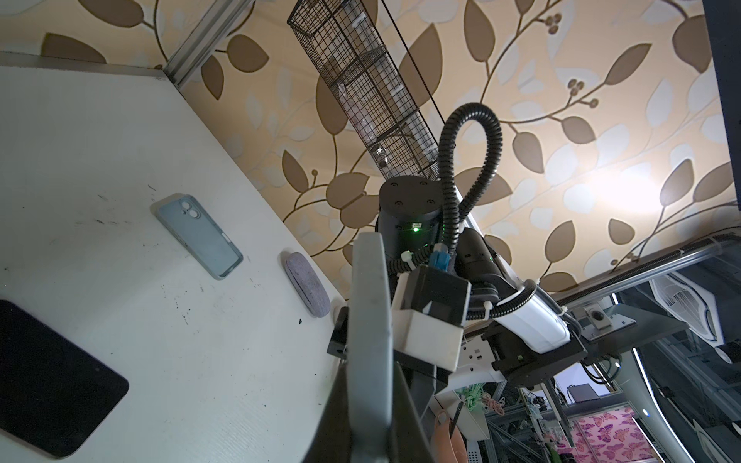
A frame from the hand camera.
Grasp planning: width of the grey case at column 181, row 214?
A) 7 centimeters
B) 14 centimeters
C) 4 centimeters
A
please estimate depth for the grey case at column 181, row 214
A) 273 centimeters
B) 45 centimeters
C) 82 centimeters
D) 150 centimeters
B
